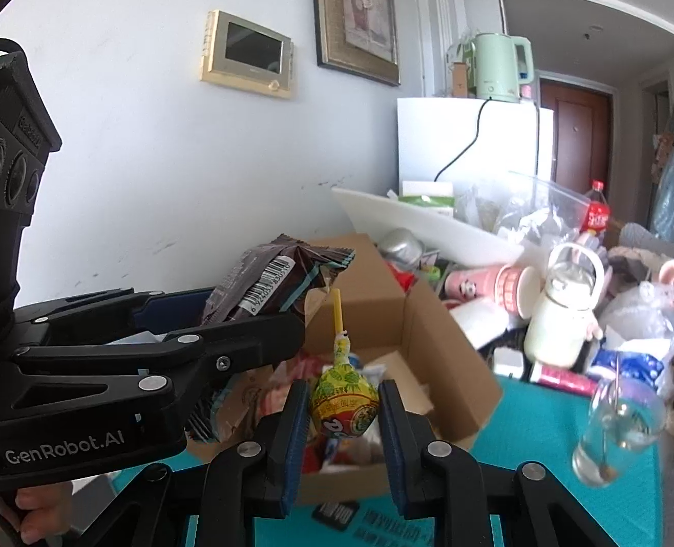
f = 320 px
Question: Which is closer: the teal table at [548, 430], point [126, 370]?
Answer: Point [126, 370] is nearer the lens.

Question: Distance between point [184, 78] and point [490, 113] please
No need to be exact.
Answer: Estimated: 82 centimeters.

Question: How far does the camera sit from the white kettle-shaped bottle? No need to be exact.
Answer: About 35 centimeters.

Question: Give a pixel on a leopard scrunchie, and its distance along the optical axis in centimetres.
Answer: There isn't a leopard scrunchie in this view.

